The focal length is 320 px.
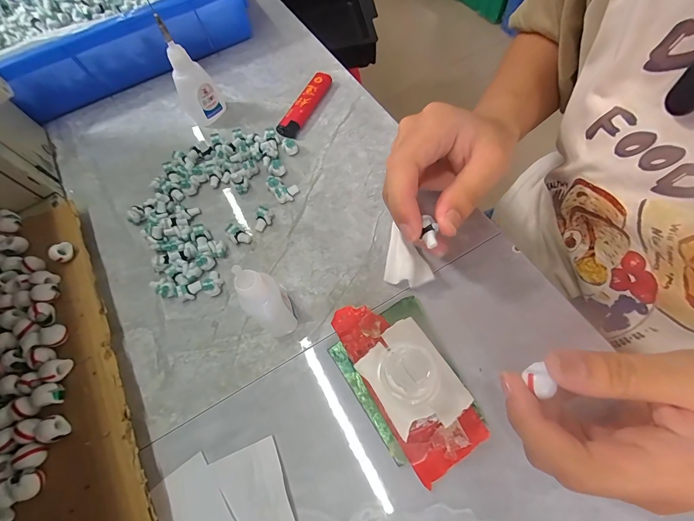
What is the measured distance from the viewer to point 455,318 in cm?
21.5

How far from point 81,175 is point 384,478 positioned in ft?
1.18

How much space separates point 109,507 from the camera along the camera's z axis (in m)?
0.18

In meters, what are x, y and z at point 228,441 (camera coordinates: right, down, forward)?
(-0.073, 0.111, 0.196)

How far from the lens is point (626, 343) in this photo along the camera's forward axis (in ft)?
0.83

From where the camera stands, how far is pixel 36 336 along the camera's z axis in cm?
21.4

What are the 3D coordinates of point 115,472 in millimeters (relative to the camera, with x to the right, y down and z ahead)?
(-132, 121, 182)

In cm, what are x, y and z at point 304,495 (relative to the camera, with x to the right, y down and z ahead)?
(-2.4, 13.3, 18.1)

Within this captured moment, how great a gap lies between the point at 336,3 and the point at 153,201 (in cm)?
78.7

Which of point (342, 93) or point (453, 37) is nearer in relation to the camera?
point (342, 93)

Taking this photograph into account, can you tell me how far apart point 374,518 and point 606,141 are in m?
0.27

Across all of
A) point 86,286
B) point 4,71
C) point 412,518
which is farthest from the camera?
point 4,71

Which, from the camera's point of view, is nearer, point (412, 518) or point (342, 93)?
point (412, 518)

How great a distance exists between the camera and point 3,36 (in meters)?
0.35

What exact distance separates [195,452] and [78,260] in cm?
17.1

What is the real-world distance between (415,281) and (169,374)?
0.582 ft

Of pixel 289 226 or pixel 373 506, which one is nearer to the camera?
pixel 373 506

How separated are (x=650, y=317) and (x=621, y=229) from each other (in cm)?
6.9

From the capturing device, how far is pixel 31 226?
0.26m

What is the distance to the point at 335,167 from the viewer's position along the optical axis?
277mm

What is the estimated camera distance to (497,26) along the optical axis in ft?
5.04

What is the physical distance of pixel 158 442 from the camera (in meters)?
0.20

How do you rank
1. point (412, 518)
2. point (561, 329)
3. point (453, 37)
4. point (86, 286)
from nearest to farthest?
point (412, 518), point (561, 329), point (86, 286), point (453, 37)
